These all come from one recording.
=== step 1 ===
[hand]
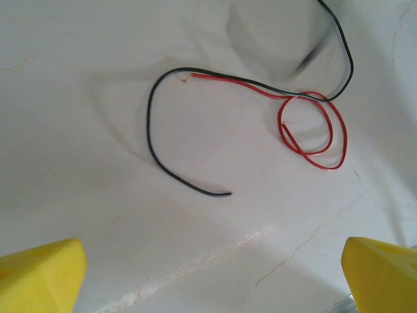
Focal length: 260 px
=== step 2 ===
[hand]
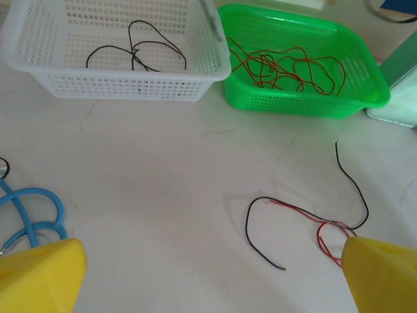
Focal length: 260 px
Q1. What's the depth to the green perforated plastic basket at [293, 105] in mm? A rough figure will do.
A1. 515

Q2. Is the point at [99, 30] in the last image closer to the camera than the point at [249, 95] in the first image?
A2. no

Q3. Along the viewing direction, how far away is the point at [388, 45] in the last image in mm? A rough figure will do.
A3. 776

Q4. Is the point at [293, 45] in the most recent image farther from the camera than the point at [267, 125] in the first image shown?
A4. yes

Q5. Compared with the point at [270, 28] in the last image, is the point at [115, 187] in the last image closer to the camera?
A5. yes

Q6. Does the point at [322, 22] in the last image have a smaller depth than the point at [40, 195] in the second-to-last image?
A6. no

